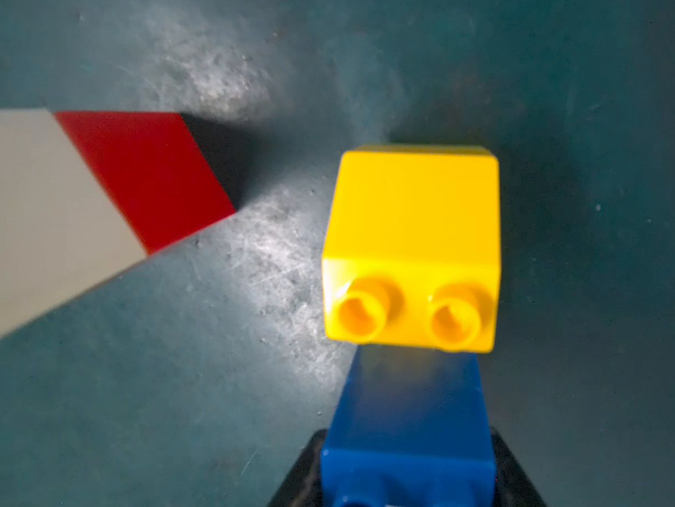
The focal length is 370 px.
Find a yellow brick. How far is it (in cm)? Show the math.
Position in the image: (413, 231)
Edge pixels: (324, 247), (500, 249)
Apparent span = sqrt((500 - 324)^2 + (249 - 247)^2) = 176 px
Physical span ≈ 3.6 cm
Distance = focal length * physical span / apparent span = 370 * 3.6 / 176 = 7.6 cm
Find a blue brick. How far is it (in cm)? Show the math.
Position in the image: (406, 448)
Edge pixels: (321, 462), (494, 462)
Apparent span = 494 - 321 = 173 px
Physical span ≈ 3.1 cm
Distance = focal length * physical span / apparent span = 370 * 3.1 / 173 = 6.6 cm
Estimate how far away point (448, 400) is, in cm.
7.9
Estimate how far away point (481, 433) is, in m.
0.072
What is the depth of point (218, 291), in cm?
12.8
